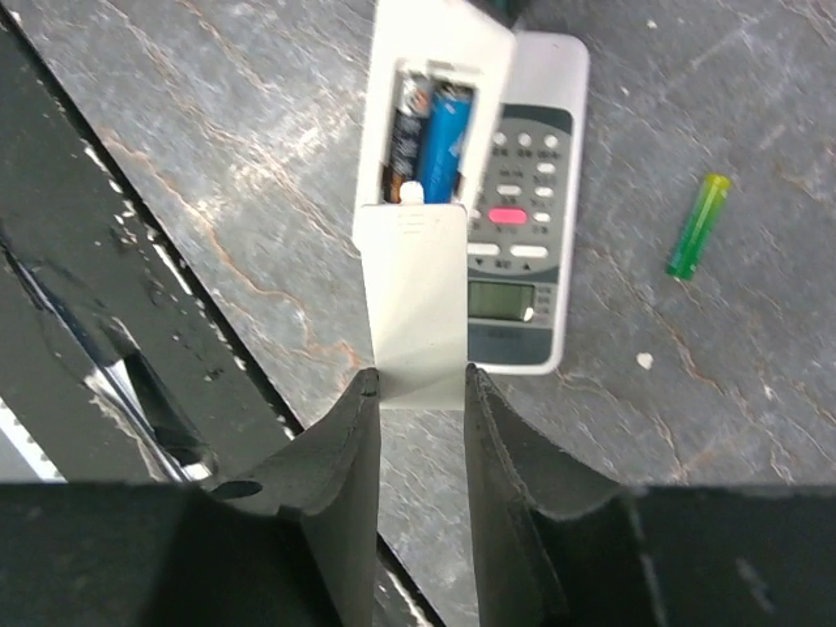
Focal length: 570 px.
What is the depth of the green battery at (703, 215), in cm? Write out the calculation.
Real size ≈ 4.3 cm
Opposite edges: (677, 277), (721, 175)
Size in the image = √((721 − 677)² + (277 − 175)²) = 111 px
Distance = focal length × real size / size in the image = 570 × 4.3 / 111 = 22.1 cm
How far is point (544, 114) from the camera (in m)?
0.21
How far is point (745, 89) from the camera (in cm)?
22.1
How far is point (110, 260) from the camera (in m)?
0.26
